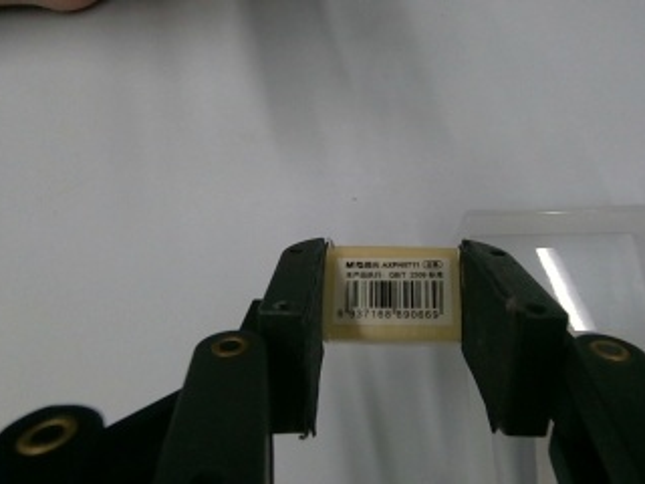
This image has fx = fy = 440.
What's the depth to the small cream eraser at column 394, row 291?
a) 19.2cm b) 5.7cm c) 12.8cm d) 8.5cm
d
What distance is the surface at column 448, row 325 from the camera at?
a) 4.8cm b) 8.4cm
b
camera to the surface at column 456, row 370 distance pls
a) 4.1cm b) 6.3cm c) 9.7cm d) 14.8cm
d
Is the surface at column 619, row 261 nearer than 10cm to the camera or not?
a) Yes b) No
b
